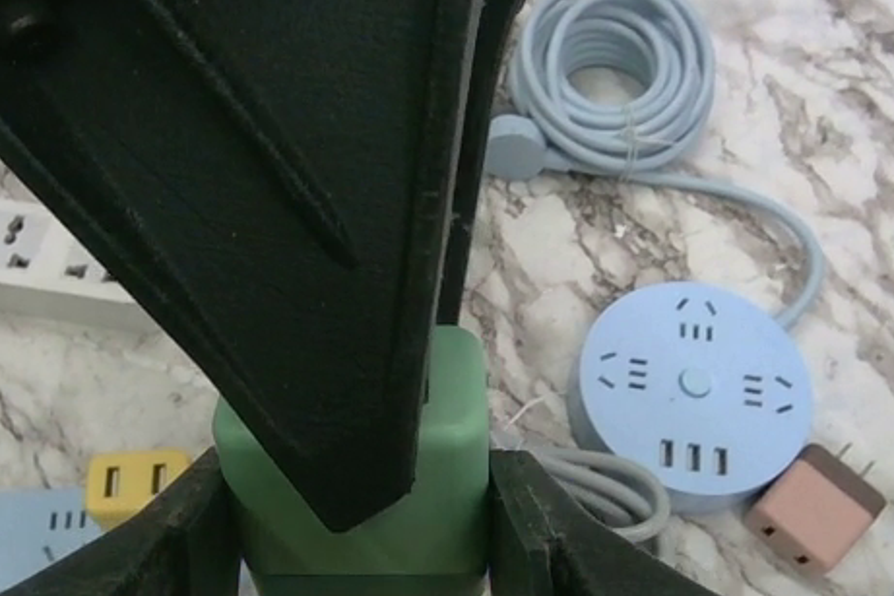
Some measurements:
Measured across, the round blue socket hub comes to 10.6 cm.
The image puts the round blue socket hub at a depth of 38.5 cm.
